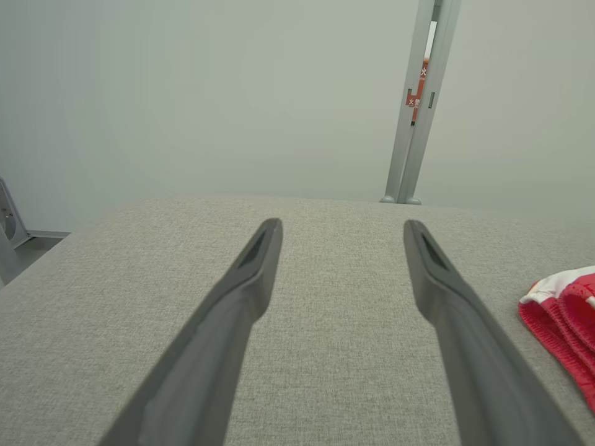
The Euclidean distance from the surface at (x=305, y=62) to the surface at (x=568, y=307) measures 60.4 cm.
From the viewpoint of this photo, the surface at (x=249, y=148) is 72.3 cm away.
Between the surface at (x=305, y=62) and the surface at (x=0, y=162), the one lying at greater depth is the surface at (x=0, y=162).
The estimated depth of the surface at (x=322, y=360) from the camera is 22.2 cm.
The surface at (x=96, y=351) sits 23.6 cm from the camera.
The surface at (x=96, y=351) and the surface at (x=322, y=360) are 16.5 cm apart.
